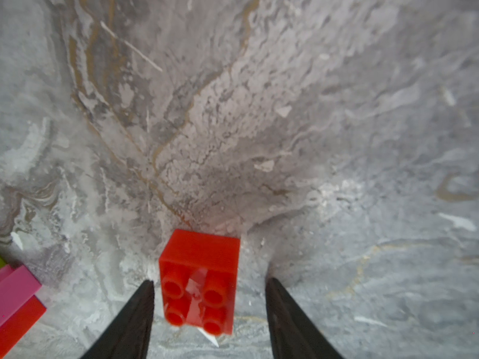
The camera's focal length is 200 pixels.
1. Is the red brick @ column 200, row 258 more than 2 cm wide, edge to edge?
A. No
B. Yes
B.
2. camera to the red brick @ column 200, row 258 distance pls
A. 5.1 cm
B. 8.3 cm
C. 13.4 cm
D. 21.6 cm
B.
